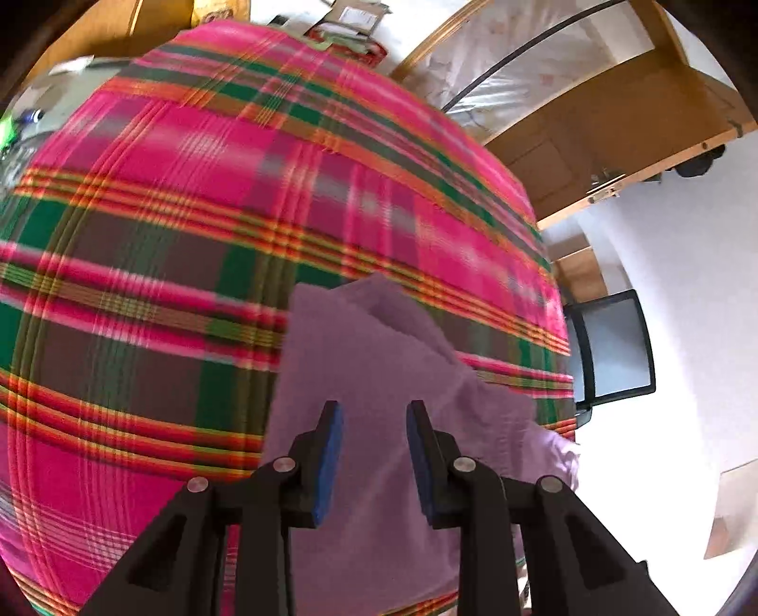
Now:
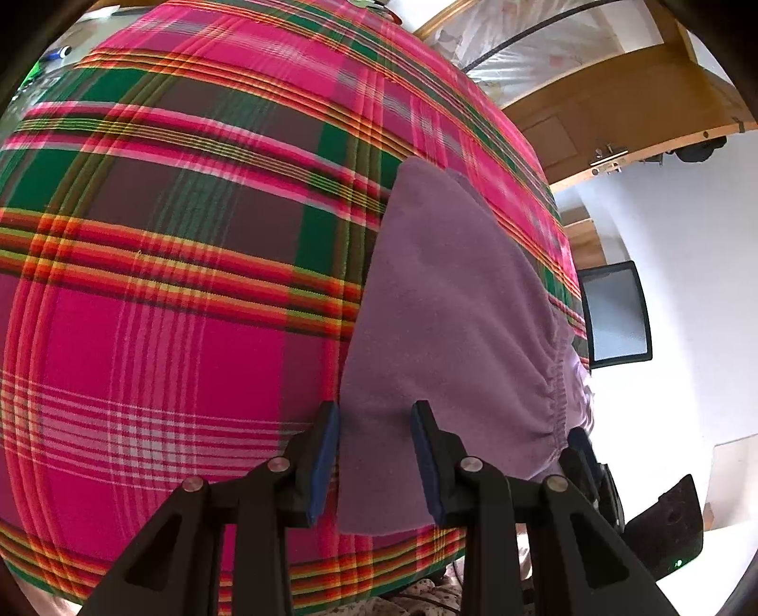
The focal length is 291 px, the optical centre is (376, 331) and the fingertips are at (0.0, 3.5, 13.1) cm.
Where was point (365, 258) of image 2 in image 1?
[266, 407]
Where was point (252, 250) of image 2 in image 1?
[159, 415]
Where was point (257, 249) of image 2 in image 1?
[163, 413]
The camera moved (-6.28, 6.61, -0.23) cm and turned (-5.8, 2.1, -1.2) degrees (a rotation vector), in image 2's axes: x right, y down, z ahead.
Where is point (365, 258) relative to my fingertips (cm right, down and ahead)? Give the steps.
In image 1: (266, 407)
Lens distortion: small
Corrected for the turn = (266, 407) rotated by (5.8, -2.1, 1.2) degrees = (255, 375)
Disparity in y = 375 − 258 = 117 px
Pixels from centre = 375 − 331 = 44 px
Depth = (focal length × move down − pixels from centre × move ahead) / disparity = (291 × 6.61 − 44 × (-0.23)) / 117 = (1923.51 − (-10.12)) / 117 = 1933.63 / 117 = 16.5 cm
Right of the camera = (x − centre x) × depth / focal length = (365 − 376) × 16.5 / 291 = -0.6 cm
Down from the camera = (y − centre y) × depth / focal length = (258 − 331) × 16.5 / 291 = -4.1 cm
Offset = (right, down, depth) − fingertips = (-0.6, -4.1, 16.5) − (0.0, 3.5, 13.1) = (-0.6, -7.6, 3.4) cm
Between the fingers? no
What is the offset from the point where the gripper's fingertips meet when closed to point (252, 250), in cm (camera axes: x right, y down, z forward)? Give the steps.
In image 1: (159, 415)
Lens distortion: too large to triangulate
Depth by eye ≈ 11.9 cm
Right of the camera ≈ -5.6 cm
Down from the camera ≈ -3.7 cm
Offset = (right, down, depth) − fingertips = (-5.6, -3.7, 11.9) − (0.0, 3.5, 13.1) = (-5.6, -7.2, -1.2) cm
Between the fingers? no
